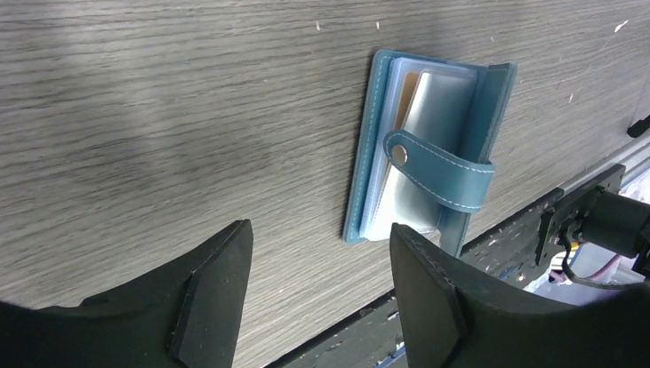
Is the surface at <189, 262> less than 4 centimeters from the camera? No
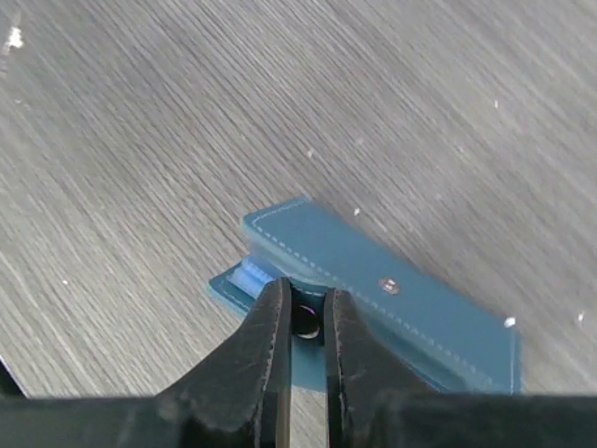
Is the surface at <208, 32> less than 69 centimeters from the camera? Yes
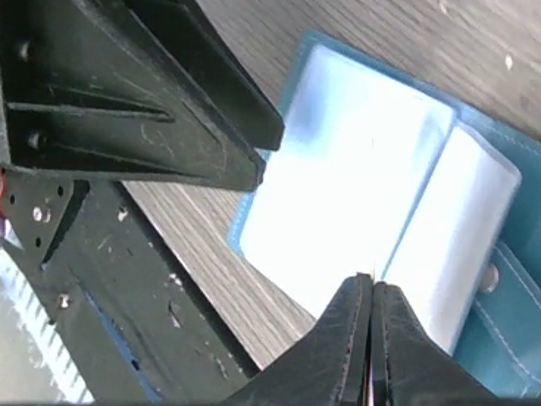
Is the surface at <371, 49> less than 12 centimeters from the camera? No
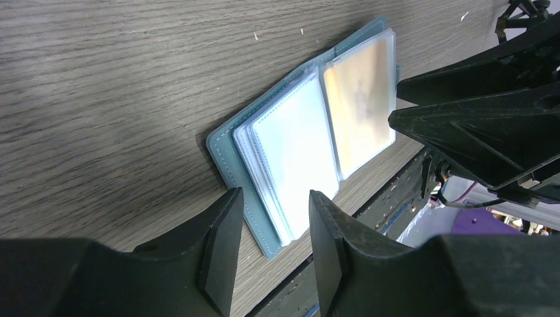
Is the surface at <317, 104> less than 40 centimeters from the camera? Yes
